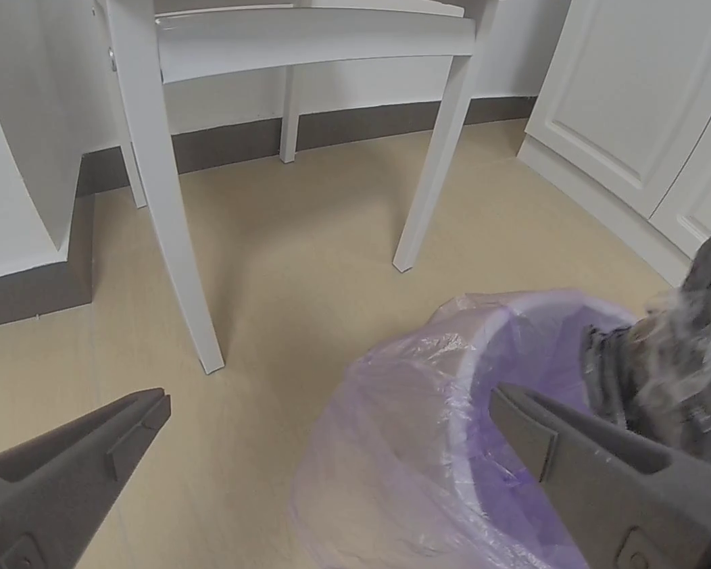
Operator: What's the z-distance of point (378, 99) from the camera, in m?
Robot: 0.78 m
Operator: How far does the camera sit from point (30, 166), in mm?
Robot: 289 mm
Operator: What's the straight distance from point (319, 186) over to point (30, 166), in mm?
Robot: 509 mm
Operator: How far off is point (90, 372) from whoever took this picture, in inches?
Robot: 15 in
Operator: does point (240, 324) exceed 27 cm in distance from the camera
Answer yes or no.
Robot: Yes
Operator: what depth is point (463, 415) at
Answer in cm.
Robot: 18 cm
